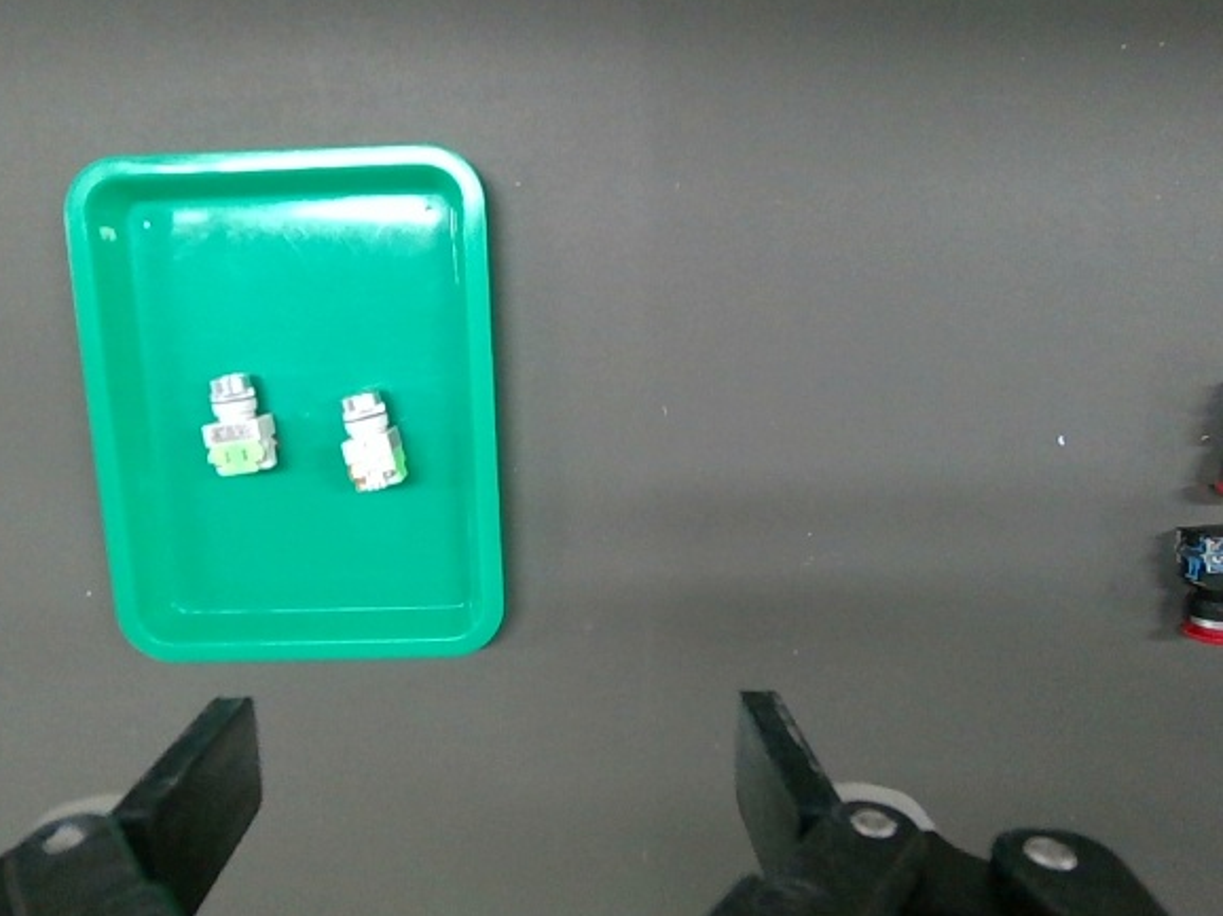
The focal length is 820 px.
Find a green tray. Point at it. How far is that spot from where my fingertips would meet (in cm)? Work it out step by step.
Where the fingertips would meet: at (500, 748), depth ≈ 16.4 cm
Green tray: at (314, 271), depth ≈ 53.9 cm
Ahead = object depth - fingertip depth = 53.9 - 16.4 = 37.5 cm
Right of the fingertips ≈ -14.7 cm
Down from the fingertips ≈ -17.2 cm
Straight-line distance = √(ahead² + right² + down²) = √(37.5² + (-14.7)² + (-17.2)²) = 43.8 cm
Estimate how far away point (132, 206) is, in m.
0.529
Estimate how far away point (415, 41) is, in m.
0.514
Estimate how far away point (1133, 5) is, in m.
0.502
